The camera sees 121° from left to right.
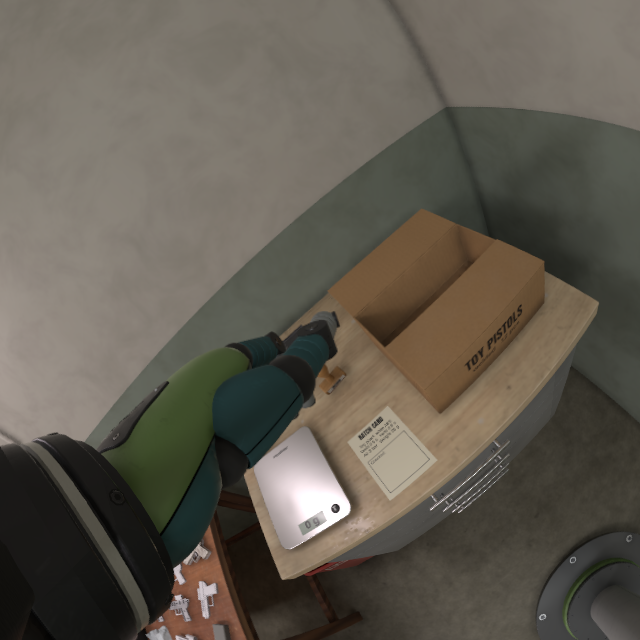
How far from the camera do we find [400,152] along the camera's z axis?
0.721 m

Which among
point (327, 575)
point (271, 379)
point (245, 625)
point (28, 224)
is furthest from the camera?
point (327, 575)

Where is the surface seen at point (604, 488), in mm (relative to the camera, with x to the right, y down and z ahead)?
(1106, 655, 664)

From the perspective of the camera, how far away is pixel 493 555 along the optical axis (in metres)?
0.788

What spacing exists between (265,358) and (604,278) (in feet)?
3.195

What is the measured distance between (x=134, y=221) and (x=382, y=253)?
554 mm

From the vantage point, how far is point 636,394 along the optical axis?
0.660 metres

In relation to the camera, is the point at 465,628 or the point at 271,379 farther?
the point at 465,628

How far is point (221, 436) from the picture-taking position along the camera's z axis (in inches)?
3.43

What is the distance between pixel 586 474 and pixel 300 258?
1346mm

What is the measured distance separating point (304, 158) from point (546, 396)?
84.8 centimetres

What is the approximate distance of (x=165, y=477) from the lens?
0.063 metres

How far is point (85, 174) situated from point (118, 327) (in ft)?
1.258

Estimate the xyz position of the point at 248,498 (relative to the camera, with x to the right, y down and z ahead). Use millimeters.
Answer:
(-299, 747, 1090)

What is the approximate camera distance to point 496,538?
0.827 metres

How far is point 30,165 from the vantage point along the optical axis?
372 mm

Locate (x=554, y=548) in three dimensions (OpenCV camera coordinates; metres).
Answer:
(0.889, 0.867, 0.659)

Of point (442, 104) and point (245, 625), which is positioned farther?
point (442, 104)

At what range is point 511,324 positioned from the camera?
0.438 meters

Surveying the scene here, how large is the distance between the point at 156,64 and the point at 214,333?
67.9cm

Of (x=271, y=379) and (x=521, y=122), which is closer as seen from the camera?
(x=271, y=379)

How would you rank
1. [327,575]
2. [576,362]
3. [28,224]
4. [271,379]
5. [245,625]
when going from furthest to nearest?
[327,575] → [576,362] → [245,625] → [28,224] → [271,379]

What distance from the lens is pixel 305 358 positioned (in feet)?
0.421
